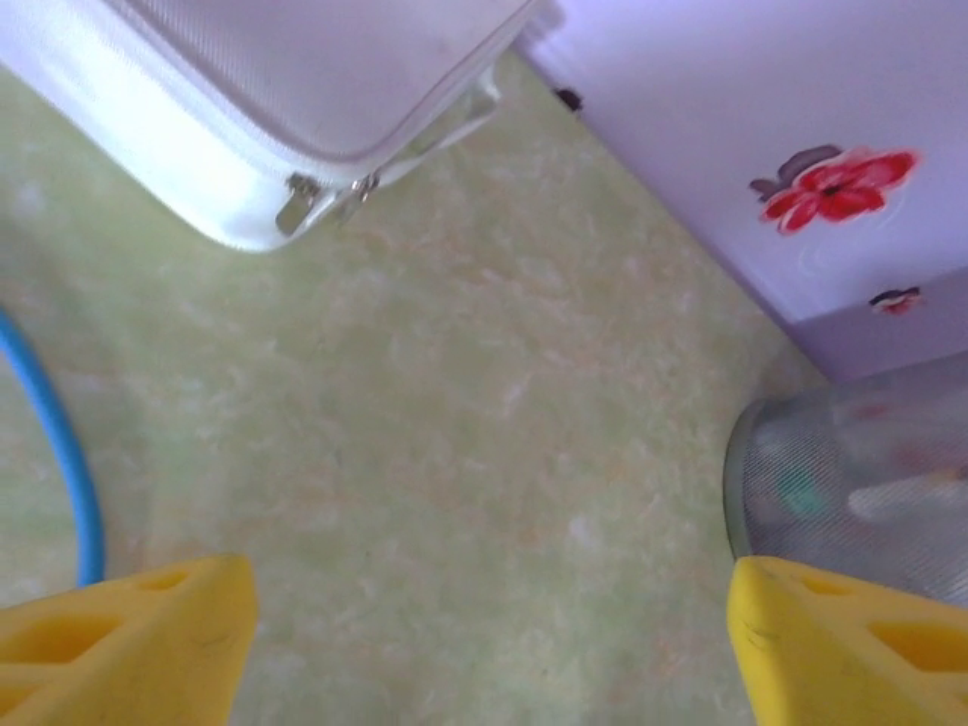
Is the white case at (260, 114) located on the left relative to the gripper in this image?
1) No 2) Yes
2) Yes
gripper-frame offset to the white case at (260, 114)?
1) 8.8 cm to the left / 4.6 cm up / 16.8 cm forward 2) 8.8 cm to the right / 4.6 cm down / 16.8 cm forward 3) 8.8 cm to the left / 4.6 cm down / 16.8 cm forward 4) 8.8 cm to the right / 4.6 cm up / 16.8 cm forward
1) 8.8 cm to the left / 4.6 cm up / 16.8 cm forward
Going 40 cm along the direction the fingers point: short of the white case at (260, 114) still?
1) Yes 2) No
2) No
